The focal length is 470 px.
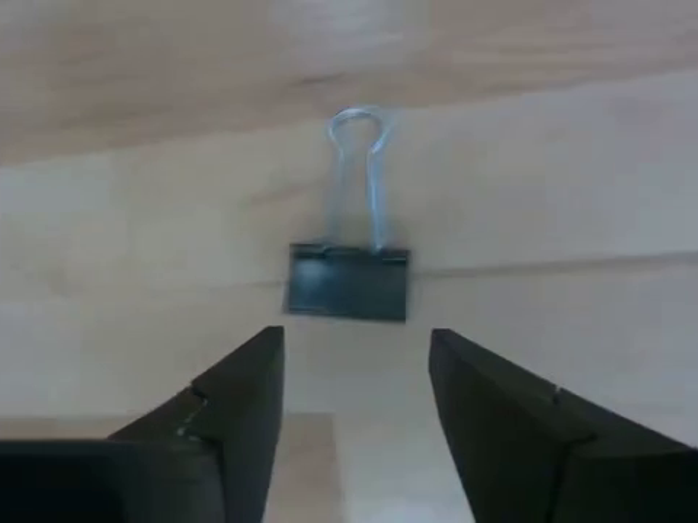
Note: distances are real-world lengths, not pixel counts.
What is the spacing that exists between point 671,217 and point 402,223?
0.220 feet

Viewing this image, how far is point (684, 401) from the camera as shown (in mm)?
137

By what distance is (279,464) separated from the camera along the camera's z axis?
0.523 feet

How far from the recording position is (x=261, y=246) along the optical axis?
140mm

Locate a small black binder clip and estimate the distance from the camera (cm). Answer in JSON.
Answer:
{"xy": [348, 279], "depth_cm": 13.1}

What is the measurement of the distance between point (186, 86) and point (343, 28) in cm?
4.6

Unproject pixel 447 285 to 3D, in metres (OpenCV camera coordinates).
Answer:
(0.027, 0.007, 0.136)

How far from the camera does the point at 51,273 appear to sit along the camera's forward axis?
5.95 inches

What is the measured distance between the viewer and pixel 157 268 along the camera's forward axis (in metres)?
0.15

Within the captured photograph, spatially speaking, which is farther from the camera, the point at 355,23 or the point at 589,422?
the point at 355,23

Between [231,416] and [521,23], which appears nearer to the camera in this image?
[231,416]

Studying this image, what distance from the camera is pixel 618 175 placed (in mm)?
123

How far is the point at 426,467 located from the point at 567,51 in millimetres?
125

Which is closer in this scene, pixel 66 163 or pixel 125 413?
pixel 66 163

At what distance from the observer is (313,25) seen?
12.2 cm

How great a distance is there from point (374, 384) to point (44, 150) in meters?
0.13

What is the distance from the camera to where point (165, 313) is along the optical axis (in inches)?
5.89

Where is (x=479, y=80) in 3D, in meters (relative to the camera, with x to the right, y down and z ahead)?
(0.032, -0.045, 0.121)
